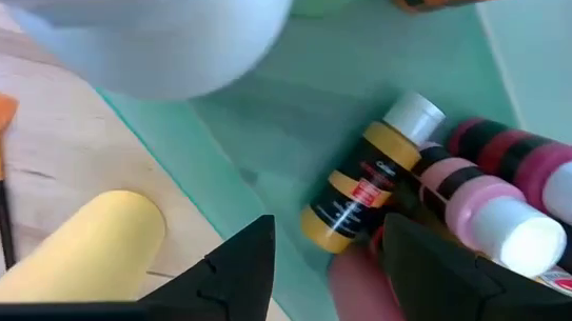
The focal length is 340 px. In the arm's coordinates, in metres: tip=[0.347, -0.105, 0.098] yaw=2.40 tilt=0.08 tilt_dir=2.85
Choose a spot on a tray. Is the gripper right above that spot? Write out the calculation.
Tray: pixel (284, 123)
Going straight down, the gripper lands at: (310, 149)
Offset right in the image ~ -0.016 m
Offset up in the image ~ 0.016 m
Image right, in the arm's axes = (cos(yaw), sin(yaw)) = (cos(2.40), sin(2.40)) = (-0.737, 0.675)
Image up, in the arm's axes = (-sin(yaw), cos(yaw)) = (-0.675, -0.737)
Move = offset right * image right + offset up * image up = -0.016 * (-0.737, 0.675) + 0.016 * (-0.675, -0.737) = (0.001, -0.023) m
Goal = tip + move = (0.347, -0.105) + (0.001, -0.023) = (0.348, -0.128) m
Distance to move = sqrt(0.001**2 + (-0.023)**2) = 0.023 m
Lined up (within 0.02 m)? 0.023 >= 0.02, so no
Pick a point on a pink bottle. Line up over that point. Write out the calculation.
Pink bottle: pixel (487, 214)
Going straight down, the gripper lands at: (310, 149)
Offset right in the image ~ 0.064 m
Offset up in the image ~ -0.006 m
Image right, in the arm's axes = (cos(yaw), sin(yaw)) = (cos(2.40), sin(2.40)) = (-0.737, 0.675)
Image up, in the arm's axes = (-sin(yaw), cos(yaw)) = (-0.675, -0.737)
Move = offset right * image right + offset up * image up = 0.064 * (-0.737, 0.675) + (-0.006) * (-0.675, -0.737) = (-0.043, 0.048) m
Goal = tip + move = (0.347, -0.105) + (-0.043, 0.048) = (0.304, -0.057) m
Distance to move = sqrt((-0.043)**2 + 0.048**2) = 0.064 m
Lined up to begin with (within 0.02 m)? 0.064 >= 0.02, so no
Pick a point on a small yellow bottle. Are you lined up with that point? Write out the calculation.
Small yellow bottle: pixel (365, 186)
Going straight down, the gripper lands at: (310, 149)
Offset right in the image ~ 0.026 m
Offset up in the image ~ -0.012 m
Image right, in the arm's axes = (cos(yaw), sin(yaw)) = (cos(2.40), sin(2.40)) = (-0.737, 0.675)
Image up, in the arm's axes = (-sin(yaw), cos(yaw)) = (-0.675, -0.737)
Move = offset right * image right + offset up * image up = 0.026 * (-0.737, 0.675) + (-0.012) * (-0.675, -0.737) = (-0.011, 0.026) m
Goal = tip + move = (0.347, -0.105) + (-0.011, 0.026) = (0.336, -0.079) m
Distance to move = sqrt((-0.011)**2 + 0.026**2) = 0.028 m
Lined up (within 0.02 m)? 0.028 >= 0.02, so no
